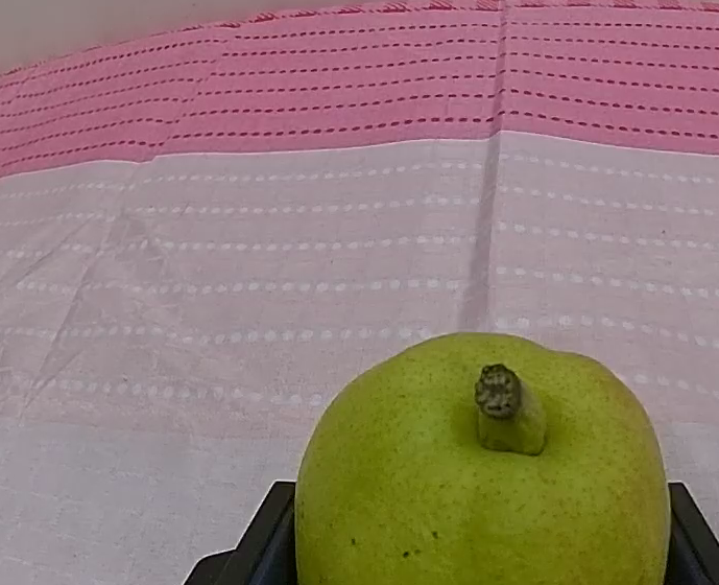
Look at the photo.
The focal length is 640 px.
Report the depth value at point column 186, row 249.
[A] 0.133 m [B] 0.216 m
B

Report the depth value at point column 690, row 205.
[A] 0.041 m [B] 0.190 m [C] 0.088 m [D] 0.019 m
B

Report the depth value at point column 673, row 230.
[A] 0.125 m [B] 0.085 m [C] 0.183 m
C

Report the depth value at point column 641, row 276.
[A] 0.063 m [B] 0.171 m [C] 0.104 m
B

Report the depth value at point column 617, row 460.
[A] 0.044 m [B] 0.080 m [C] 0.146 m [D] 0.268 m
B

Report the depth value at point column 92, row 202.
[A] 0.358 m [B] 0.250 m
B

